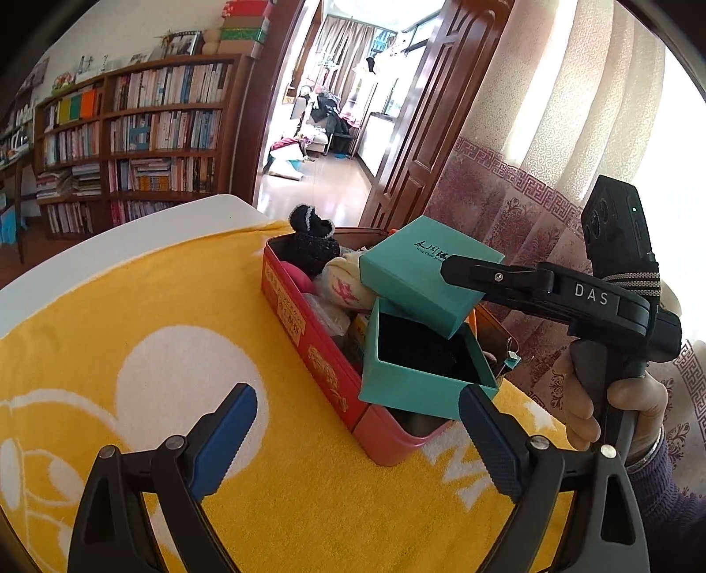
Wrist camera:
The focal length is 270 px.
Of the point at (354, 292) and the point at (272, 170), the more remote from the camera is the point at (272, 170).
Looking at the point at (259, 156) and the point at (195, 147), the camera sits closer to the point at (195, 147).
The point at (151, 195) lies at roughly one hundred eight centimetres from the camera.
